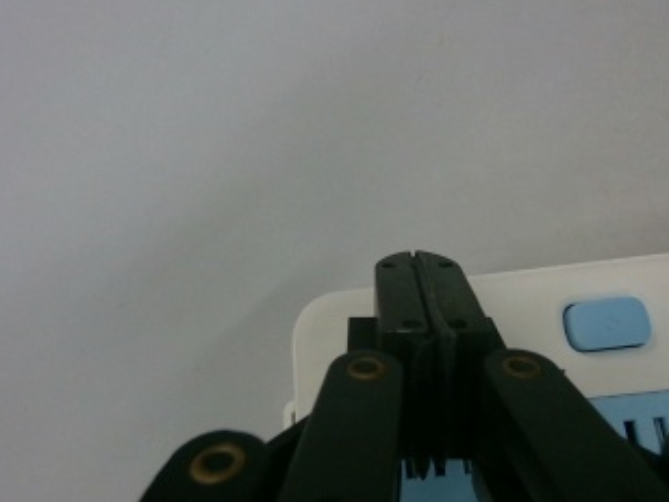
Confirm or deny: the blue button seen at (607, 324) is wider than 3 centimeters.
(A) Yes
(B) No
B
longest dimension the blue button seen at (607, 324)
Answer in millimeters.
19 millimeters
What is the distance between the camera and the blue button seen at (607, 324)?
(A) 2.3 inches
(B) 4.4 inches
B
